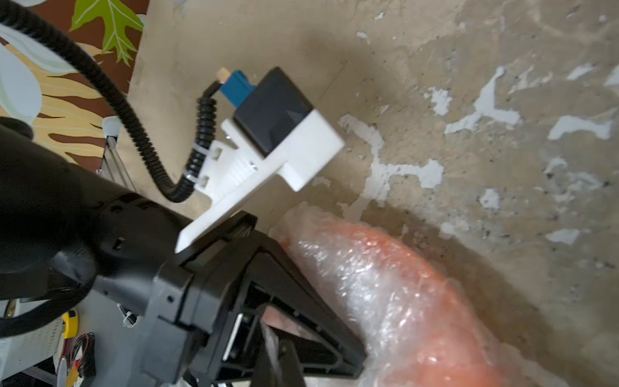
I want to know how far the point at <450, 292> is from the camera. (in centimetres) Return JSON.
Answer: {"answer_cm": 12.9}
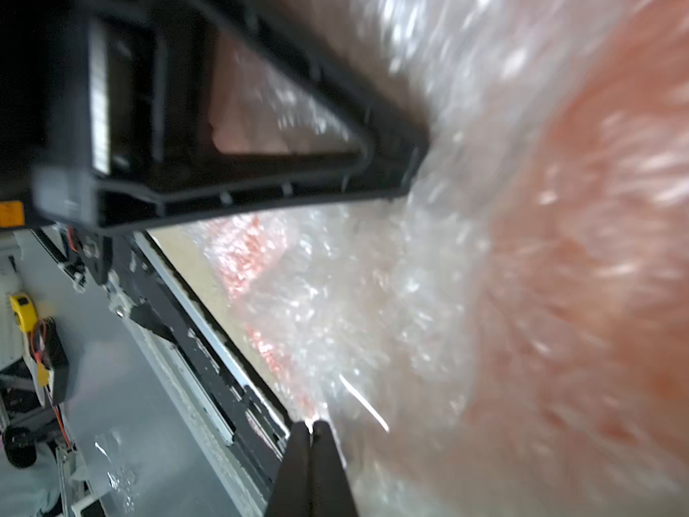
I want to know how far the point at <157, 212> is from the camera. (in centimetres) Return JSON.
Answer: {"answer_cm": 8.1}
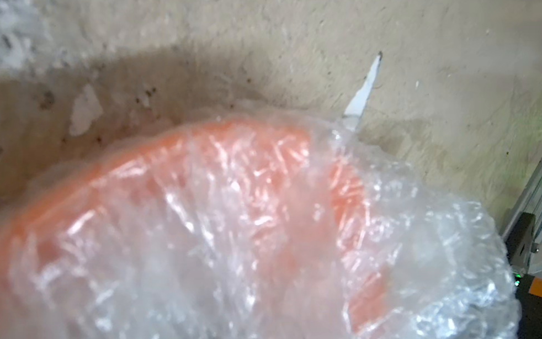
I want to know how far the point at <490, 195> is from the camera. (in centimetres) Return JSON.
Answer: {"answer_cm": 30.7}
